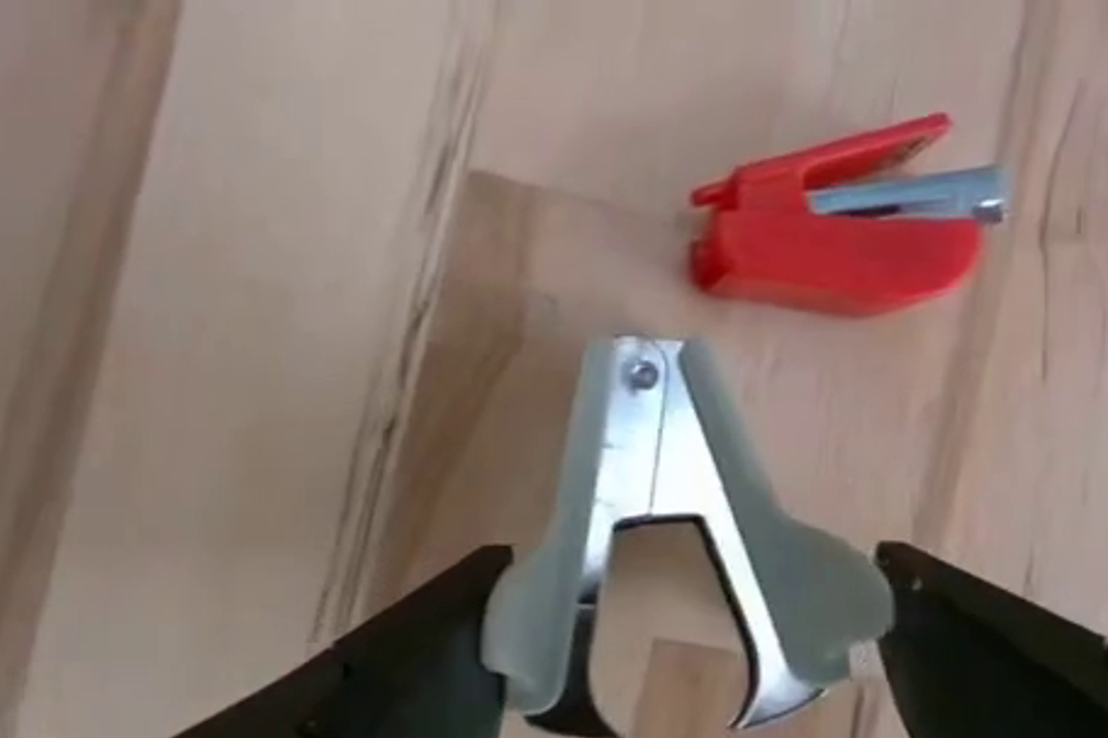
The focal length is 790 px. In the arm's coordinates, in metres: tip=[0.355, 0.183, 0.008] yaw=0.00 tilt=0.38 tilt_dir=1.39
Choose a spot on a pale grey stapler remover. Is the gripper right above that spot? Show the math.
Pale grey stapler remover: pixel (746, 512)
Going straight down, the gripper lands at: (702, 574)
Offset right in the picture ≈ 0.004 m
Offset up in the picture ≈ 0.010 m
Picture right, in the arm's axes = (cos(yaw), sin(yaw)) = (cos(0.00), sin(0.00)) = (1.000, 0.000)
Picture up, in the arm's axes = (-sin(yaw), cos(yaw)) = (0.000, 1.000)
Move = offset right × picture right + offset up × picture up = 0.004 × (1.000, 0.000) + 0.010 × (0.000, 1.000) = (0.004, 0.010) m
Target = tip + move = (0.355, 0.183) + (0.004, 0.010) = (0.359, 0.193) m
Distance to move = √(0.004² + 0.010²) = 0.011 m
Lined up (within 0.02 m)? 0.011 < 0.02, so yes
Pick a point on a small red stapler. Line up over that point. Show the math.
Small red stapler: pixel (836, 225)
Going straight down, the gripper lands at: (702, 574)
Offset right in the picture ≈ 0.019 m
Offset up in the picture ≈ 0.049 m
Picture right, in the arm's axes = (cos(yaw), sin(yaw)) = (cos(0.00), sin(0.00)) = (1.000, 0.000)
Picture up, in the arm's axes = (-sin(yaw), cos(yaw)) = (0.000, 1.000)
Move = offset right × picture right + offset up × picture up = 0.019 × (1.000, 0.000) + 0.049 × (0.000, 1.000) = (0.019, 0.049) m
Target = tip + move = (0.355, 0.183) + (0.019, 0.049) = (0.374, 0.232) m
Distance to move = √(0.019² + 0.049²) = 0.053 m
Already lined up (within 0.02 m)? 0.053 ≥ 0.02, so no
